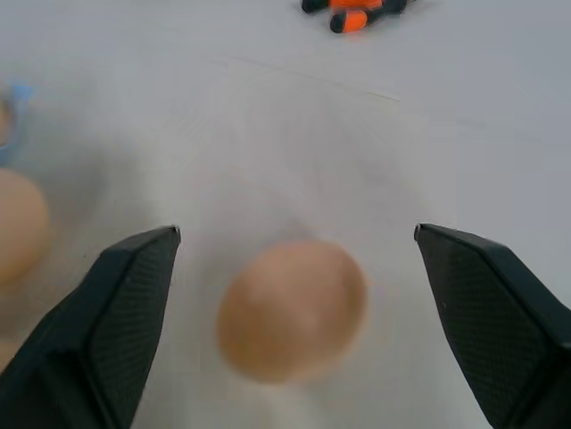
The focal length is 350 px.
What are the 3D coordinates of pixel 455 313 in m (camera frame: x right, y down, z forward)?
(0.040, 0.023, 0.081)

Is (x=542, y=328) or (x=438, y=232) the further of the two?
(x=438, y=232)

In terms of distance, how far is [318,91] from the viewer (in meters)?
0.219

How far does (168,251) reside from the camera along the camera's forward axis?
9.3cm

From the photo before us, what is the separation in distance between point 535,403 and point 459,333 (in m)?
0.021

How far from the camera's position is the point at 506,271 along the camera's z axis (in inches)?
2.65

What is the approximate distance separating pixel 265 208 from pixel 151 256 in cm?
9.0

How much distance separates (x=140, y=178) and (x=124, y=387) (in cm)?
13.1

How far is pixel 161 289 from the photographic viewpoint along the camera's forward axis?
0.087 m

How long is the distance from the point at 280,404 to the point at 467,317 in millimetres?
63

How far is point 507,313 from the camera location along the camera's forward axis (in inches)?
2.49

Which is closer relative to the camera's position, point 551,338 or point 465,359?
point 551,338

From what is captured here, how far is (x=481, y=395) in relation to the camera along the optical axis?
0.071 metres

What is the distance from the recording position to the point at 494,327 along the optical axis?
67 mm

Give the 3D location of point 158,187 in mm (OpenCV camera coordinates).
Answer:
(-61, -13, 175)

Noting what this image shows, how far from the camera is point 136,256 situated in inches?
2.87

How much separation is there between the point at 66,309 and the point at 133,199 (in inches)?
4.65

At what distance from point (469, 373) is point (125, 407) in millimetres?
71

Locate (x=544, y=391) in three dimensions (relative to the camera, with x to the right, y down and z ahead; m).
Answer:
(0.044, 0.029, 0.057)

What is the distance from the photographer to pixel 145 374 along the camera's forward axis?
2.98 inches
